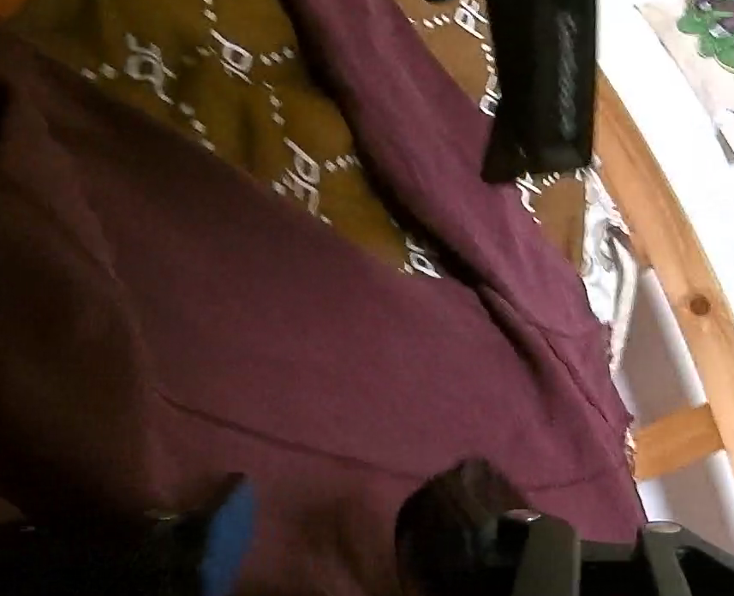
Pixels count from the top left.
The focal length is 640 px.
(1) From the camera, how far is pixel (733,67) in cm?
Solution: 62.5
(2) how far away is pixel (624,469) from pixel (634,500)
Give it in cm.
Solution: 2.6
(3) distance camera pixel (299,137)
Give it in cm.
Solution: 32.5
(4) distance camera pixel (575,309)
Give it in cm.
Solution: 46.4
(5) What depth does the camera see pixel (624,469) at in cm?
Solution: 37.8
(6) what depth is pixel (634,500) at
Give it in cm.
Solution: 35.7
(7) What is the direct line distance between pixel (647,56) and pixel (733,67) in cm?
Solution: 10.9
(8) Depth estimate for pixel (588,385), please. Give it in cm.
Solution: 42.2
